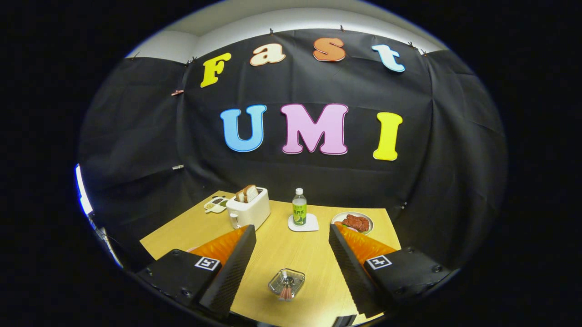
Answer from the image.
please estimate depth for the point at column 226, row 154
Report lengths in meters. Roughly 0.957 meters.
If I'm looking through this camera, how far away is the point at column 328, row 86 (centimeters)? 67.3 centimeters or so.
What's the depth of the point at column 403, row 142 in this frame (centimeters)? Maybe 68.3 centimeters.
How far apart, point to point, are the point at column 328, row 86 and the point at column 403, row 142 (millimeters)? 557 millimeters or so.
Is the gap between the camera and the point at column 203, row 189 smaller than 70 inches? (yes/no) yes
